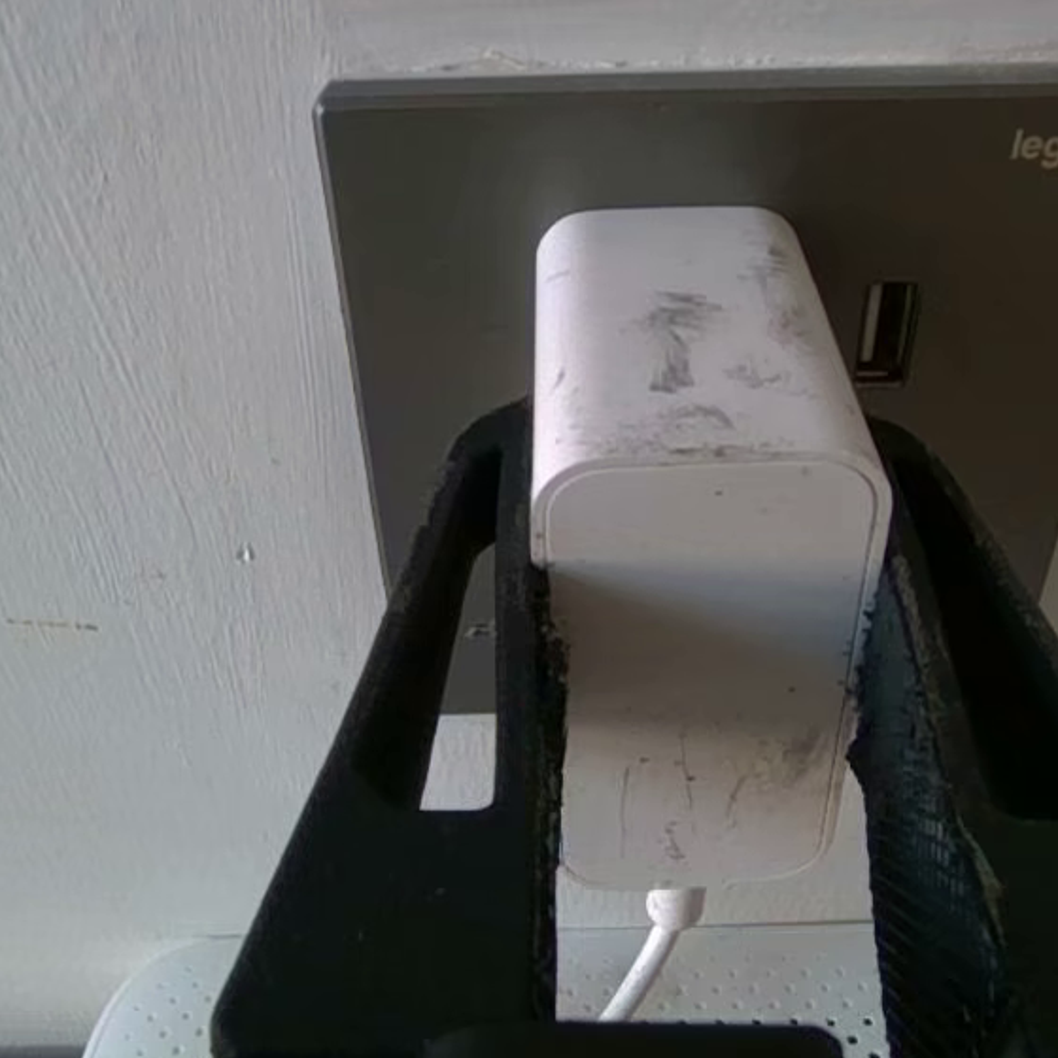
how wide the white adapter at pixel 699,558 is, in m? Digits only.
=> 0.030
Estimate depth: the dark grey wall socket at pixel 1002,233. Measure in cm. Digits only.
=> 13.7
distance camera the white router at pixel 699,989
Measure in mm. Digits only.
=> 210
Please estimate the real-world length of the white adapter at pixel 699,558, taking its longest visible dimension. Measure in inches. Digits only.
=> 2.9
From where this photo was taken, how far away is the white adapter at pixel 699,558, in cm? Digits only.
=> 10.4
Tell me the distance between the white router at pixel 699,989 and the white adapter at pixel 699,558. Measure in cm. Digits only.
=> 13.3
